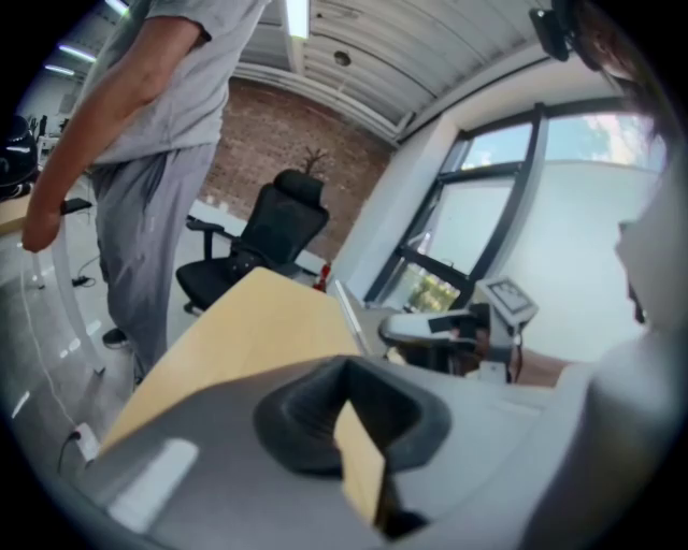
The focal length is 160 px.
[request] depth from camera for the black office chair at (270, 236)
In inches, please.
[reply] 38.5 inches
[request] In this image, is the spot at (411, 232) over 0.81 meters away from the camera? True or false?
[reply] true
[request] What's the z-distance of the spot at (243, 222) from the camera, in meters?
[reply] 2.263 meters
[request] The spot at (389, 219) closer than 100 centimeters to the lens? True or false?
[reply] false
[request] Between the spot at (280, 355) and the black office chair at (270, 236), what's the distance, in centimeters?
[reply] 89.0 centimeters
